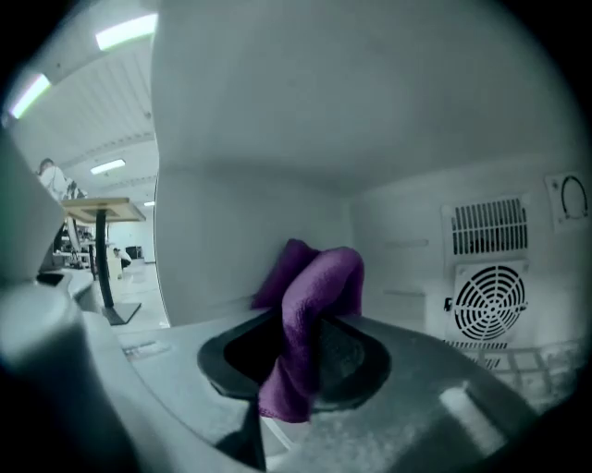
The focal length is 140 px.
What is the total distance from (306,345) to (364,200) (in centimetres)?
17.1

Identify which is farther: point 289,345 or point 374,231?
point 374,231

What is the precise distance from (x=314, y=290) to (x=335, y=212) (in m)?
0.121

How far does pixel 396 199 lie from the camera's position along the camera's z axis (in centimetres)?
13.9

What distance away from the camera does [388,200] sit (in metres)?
0.147

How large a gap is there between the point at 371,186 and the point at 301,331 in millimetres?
163

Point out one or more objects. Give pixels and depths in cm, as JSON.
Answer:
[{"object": "purple cloth", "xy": [310, 324], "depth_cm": 8.4}]

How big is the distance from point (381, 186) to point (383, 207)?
0.084 ft

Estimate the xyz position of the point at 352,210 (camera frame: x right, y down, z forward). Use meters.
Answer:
(0.076, -0.039, 0.184)

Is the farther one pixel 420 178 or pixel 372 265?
pixel 372 265

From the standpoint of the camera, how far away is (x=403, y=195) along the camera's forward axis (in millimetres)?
132

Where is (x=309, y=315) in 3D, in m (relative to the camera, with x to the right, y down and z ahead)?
(0.008, 0.051, 0.085)

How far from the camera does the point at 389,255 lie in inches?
5.92

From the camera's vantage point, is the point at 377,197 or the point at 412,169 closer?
the point at 412,169

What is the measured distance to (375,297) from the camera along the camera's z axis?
0.541 feet

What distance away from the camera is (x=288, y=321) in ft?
0.282

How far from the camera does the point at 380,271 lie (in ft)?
0.523

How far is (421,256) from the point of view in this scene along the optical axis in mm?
123
